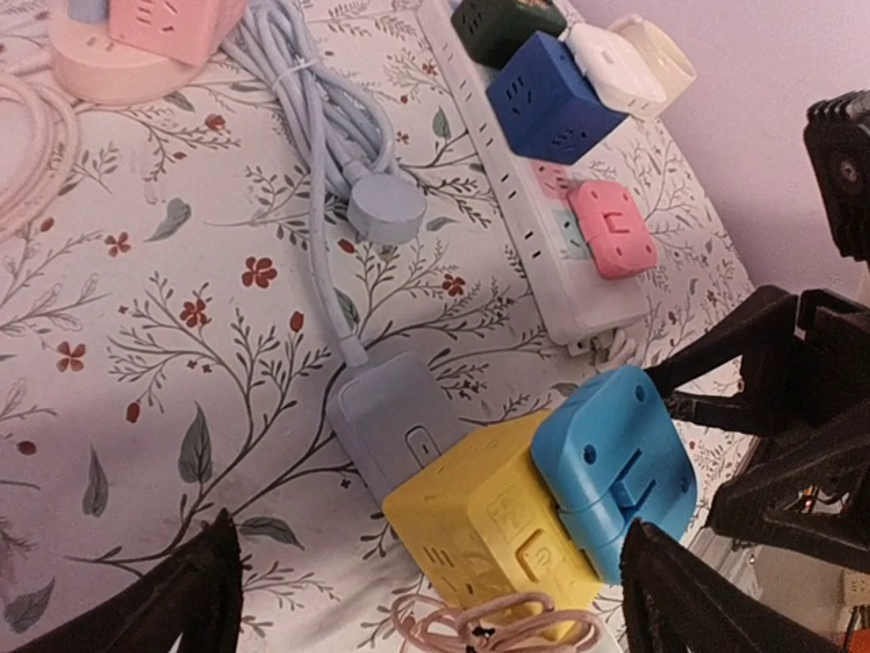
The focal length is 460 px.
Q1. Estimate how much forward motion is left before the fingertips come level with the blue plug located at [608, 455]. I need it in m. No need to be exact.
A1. 0.03 m

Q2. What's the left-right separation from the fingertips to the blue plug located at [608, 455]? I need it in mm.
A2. 52 mm right

